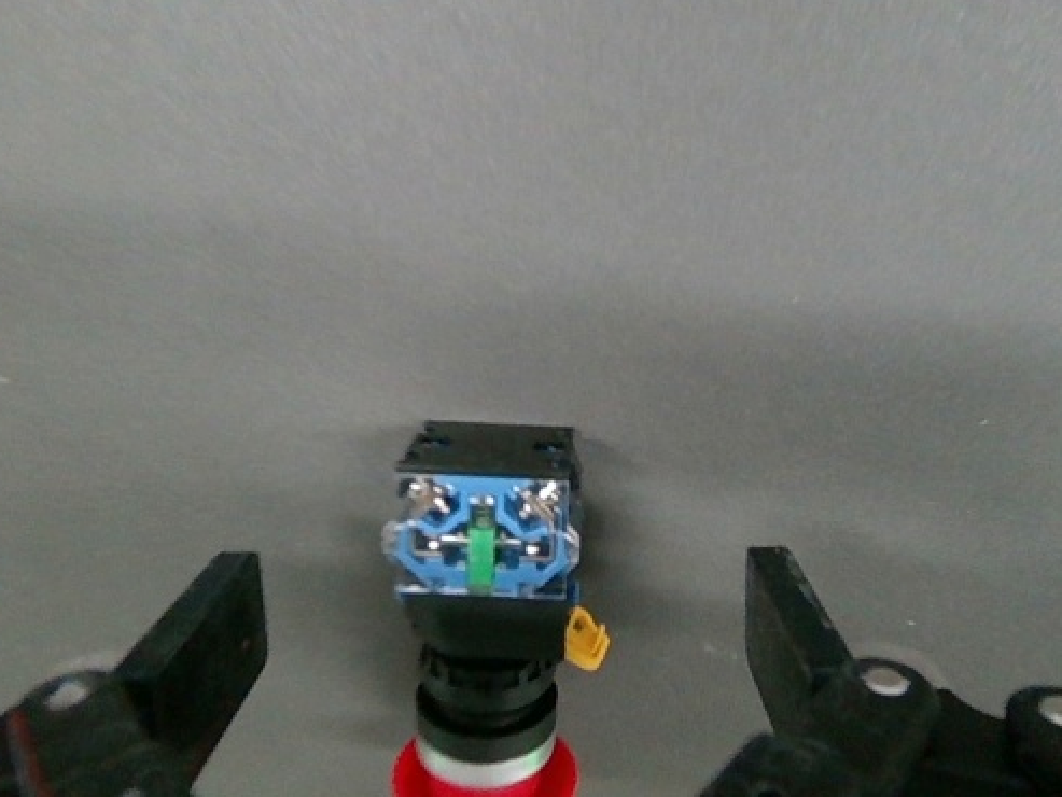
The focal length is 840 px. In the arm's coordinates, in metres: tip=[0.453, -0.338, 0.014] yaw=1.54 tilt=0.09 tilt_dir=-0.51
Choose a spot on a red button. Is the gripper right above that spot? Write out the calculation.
Red button: at (483, 571)
Going straight down, the gripper lands at: (507, 604)
Error right in the image ~ -0.003 m
Error up in the image ~ 0.010 m
Image right, in the arm's axes = (cos(yaw), sin(yaw)) = (cos(1.54), sin(1.54)) = (0.031, 1.000)
Image up, in the arm's axes = (-sin(yaw), cos(yaw)) = (-1.000, 0.031)
Move = error right * image right + error up * image up = -0.003 * (0.031, 1.000) + 0.010 * (-1.000, 0.031) = (-0.010, -0.003) m
Target = tip + move = (0.453, -0.338) + (-0.010, -0.003) = (0.443, -0.341) m
Length of the move = sqrt((-0.010)**2 + (-0.003)**2) = 0.010 m
Lined up (within 0.02 m)? 0.010 < 0.02, so yes
